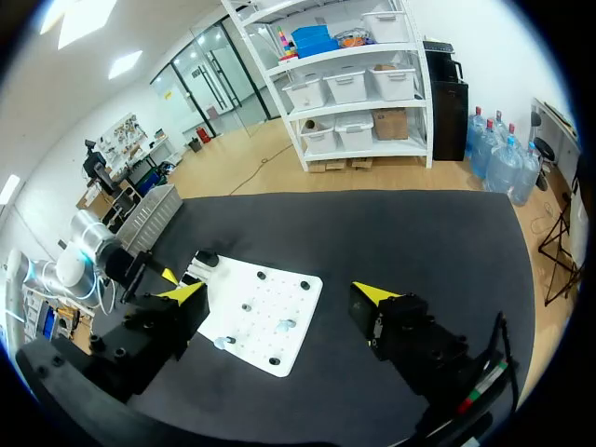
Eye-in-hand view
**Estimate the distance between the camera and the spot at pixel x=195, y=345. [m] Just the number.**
0.271

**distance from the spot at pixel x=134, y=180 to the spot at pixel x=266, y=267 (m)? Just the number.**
3.983

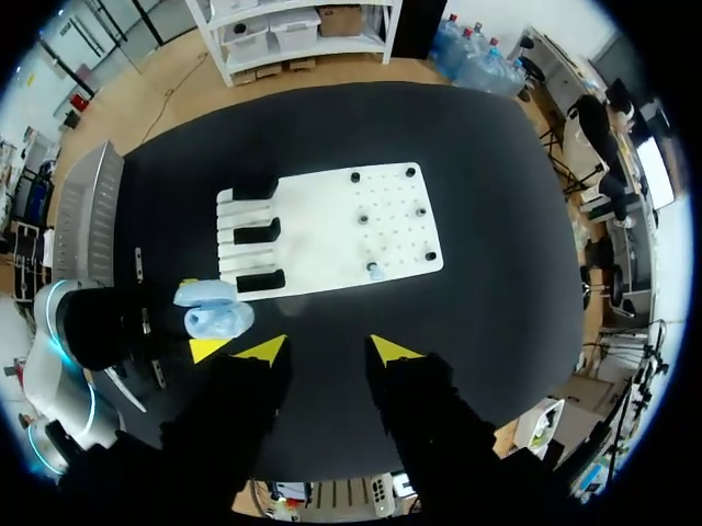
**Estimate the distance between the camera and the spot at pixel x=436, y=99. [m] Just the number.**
0.334

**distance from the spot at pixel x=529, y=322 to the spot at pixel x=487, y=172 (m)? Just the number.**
0.267

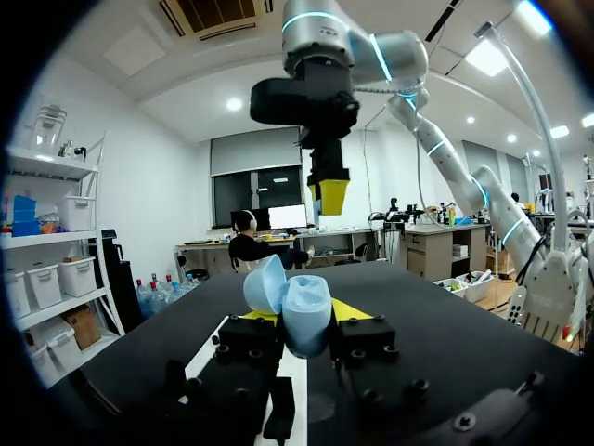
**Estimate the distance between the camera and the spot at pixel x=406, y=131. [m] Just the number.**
2.703

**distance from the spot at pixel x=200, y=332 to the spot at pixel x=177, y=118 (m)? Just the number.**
2.832

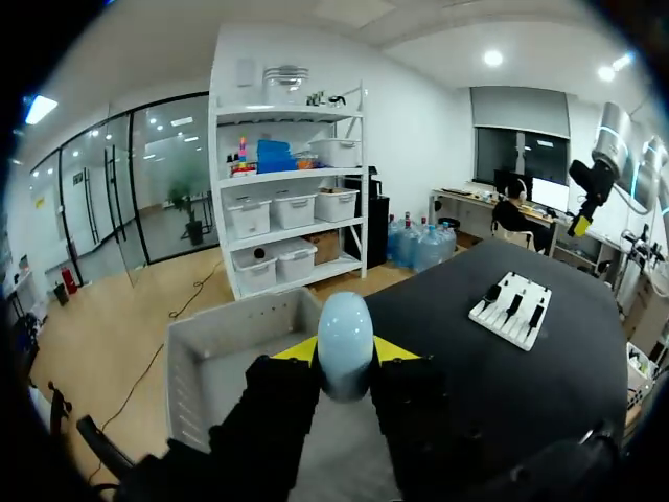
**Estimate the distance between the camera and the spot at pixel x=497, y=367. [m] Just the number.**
0.255

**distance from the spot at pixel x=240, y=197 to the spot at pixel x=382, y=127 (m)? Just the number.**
1.639

